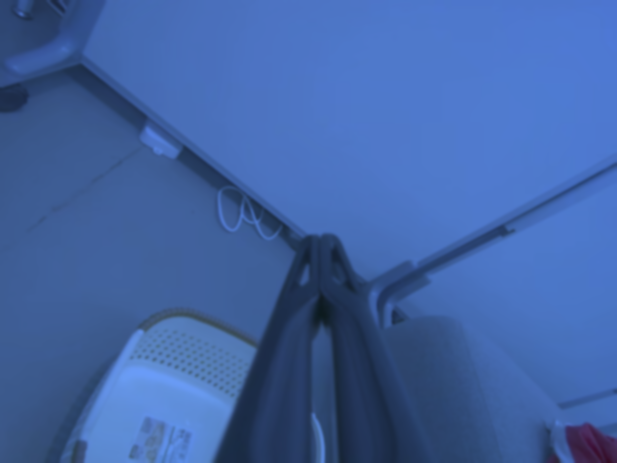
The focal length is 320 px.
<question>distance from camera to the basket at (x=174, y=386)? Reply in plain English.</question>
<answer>Depth: 514 millimeters.</answer>
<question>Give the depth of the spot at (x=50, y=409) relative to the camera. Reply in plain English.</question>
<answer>I'd say 408 millimeters.</answer>
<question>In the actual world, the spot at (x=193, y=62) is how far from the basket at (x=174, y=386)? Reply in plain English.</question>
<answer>604 millimeters</answer>
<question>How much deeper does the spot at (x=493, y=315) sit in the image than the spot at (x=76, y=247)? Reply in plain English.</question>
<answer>Just about 489 millimeters.</answer>
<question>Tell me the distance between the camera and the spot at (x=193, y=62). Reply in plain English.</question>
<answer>About 638 millimeters from the camera.</answer>
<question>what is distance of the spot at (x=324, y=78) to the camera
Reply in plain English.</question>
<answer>About 626 millimeters from the camera.</answer>
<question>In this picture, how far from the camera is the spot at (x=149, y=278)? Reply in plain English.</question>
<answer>That's 594 millimeters.</answer>
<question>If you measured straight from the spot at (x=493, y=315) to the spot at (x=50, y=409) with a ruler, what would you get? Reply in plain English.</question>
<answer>My estimate is 1138 millimeters.</answer>
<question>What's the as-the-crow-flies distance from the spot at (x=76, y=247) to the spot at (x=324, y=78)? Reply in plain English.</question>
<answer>That's roughly 541 millimeters.</answer>
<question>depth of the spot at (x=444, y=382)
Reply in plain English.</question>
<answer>About 557 millimeters.</answer>
